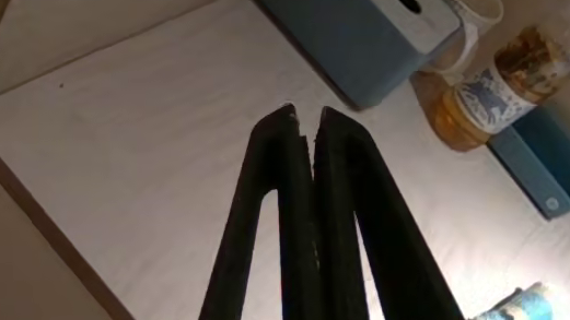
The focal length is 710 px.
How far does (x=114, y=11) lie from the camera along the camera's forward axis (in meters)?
0.479

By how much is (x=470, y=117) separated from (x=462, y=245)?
13.0 centimetres

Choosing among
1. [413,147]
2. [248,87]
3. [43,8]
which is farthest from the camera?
[413,147]

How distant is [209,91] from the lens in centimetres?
57.2

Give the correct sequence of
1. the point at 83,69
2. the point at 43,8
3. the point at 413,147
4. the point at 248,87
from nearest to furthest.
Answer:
the point at 43,8, the point at 83,69, the point at 248,87, the point at 413,147

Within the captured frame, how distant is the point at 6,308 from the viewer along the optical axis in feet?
1.656

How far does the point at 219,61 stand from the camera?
59.8 centimetres

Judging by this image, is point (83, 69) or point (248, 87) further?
point (248, 87)

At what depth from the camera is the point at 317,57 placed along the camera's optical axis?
0.660 meters

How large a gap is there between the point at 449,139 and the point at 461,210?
0.082 m

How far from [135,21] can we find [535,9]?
44.2cm

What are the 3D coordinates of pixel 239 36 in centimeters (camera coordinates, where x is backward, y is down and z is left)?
(-63.2, -11.1, 4.2)

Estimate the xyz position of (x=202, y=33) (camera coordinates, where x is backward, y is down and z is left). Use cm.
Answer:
(-60.6, -11.0, 7.2)

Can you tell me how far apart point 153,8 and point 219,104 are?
0.303ft

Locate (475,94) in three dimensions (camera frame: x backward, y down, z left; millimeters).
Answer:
(-692, -64, -182)

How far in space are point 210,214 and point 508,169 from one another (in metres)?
0.396

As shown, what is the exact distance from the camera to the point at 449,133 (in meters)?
0.724

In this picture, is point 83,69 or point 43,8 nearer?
point 43,8

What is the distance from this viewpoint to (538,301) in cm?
60.6

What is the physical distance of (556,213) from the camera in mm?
754

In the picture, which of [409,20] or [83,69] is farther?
[409,20]

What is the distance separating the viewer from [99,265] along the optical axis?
1.406 ft

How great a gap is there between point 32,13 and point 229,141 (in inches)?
8.00
